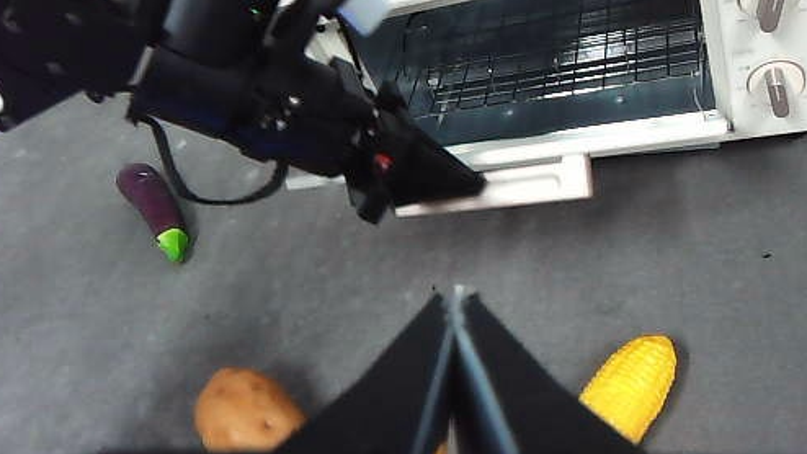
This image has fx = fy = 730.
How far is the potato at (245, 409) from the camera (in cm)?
52.3
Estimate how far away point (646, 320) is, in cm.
50.4
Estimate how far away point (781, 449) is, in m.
0.419
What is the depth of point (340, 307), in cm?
60.8
